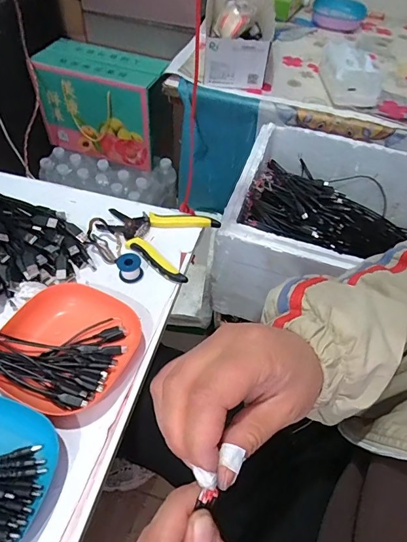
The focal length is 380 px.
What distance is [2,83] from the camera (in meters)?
0.932

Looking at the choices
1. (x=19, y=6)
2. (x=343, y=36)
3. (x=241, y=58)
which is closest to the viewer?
(x=241, y=58)

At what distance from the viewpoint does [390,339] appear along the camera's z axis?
25.9 cm

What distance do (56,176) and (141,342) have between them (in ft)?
2.613

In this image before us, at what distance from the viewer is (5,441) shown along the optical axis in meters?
0.360

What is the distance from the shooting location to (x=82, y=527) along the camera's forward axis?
1.075ft

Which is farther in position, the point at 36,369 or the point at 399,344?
the point at 36,369

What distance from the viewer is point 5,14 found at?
85.1cm

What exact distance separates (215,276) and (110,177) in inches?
21.67

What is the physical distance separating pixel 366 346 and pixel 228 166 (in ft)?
2.290

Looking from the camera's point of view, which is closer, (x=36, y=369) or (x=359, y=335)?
(x=359, y=335)

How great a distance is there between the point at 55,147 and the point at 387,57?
0.893 metres

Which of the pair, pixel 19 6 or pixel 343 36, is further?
pixel 343 36

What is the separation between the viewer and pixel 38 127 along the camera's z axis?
1083 mm

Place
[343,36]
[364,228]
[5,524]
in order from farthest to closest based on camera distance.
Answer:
[343,36], [364,228], [5,524]

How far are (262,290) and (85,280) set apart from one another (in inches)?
11.91

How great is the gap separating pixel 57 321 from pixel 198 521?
30.8 centimetres

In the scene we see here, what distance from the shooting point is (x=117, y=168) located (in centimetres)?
108.1

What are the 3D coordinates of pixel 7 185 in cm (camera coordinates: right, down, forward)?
(-29.6, -12.9, 58.3)

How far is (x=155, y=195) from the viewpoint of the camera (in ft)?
3.786

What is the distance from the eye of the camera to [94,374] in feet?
1.295

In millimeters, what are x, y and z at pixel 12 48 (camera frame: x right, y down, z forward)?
(-444, -516, 899)

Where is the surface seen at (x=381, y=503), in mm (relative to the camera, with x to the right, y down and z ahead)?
(112, 147, 239)
